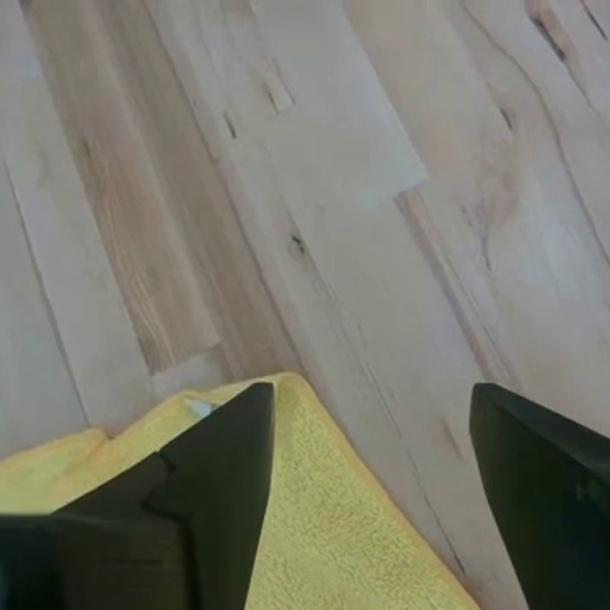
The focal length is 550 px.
Q: How much farther forward along the tool axis is the yellow towel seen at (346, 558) than the fingertips, in inches?
A: 4.0 inches
Q: Vertically, in the gripper's view, how far is the yellow towel from the jaws' center line, in inches?
A: 5.6 inches down
